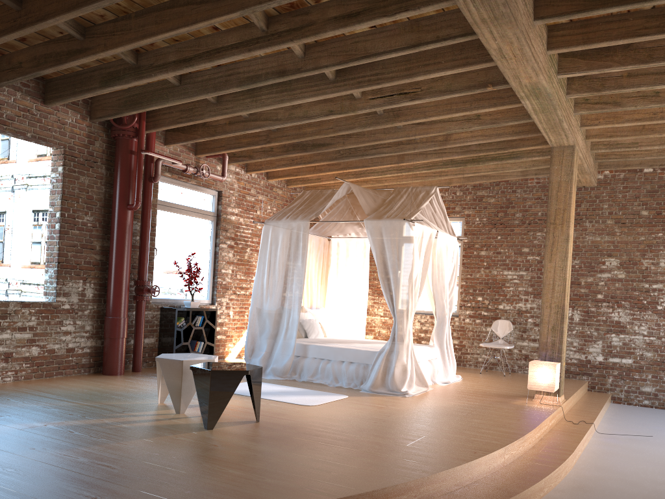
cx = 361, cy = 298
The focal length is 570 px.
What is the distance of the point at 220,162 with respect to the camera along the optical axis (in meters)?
8.97

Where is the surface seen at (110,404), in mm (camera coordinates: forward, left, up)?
(5412, 2361, -995)

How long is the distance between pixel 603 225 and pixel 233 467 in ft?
24.8

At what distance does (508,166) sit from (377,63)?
162 inches

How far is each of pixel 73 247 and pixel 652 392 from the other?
8.41 metres

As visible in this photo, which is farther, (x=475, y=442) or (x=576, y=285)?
(x=576, y=285)

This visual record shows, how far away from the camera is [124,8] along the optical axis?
4.87 meters

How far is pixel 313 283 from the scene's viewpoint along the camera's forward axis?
911cm

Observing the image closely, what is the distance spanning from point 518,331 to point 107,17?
24.5 ft

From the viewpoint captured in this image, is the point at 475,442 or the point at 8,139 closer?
the point at 475,442

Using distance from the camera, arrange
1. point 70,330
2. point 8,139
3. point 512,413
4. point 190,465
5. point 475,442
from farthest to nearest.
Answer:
1. point 8,139
2. point 70,330
3. point 512,413
4. point 475,442
5. point 190,465

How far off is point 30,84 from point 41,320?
8.54 ft

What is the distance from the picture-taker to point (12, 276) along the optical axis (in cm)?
2459

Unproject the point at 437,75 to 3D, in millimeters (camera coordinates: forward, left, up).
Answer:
(5549, -730, 2163)

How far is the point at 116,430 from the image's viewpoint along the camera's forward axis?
14.7ft

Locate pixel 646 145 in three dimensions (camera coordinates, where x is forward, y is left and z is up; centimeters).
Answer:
(781, -388, 209)

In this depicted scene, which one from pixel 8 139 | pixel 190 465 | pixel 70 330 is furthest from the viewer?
pixel 8 139

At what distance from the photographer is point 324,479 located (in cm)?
356

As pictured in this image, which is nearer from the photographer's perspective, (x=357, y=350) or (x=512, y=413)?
(x=512, y=413)

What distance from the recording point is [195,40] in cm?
537

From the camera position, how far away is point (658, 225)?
28.9 feet

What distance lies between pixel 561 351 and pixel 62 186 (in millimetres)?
6218

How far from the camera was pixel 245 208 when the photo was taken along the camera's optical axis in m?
9.56
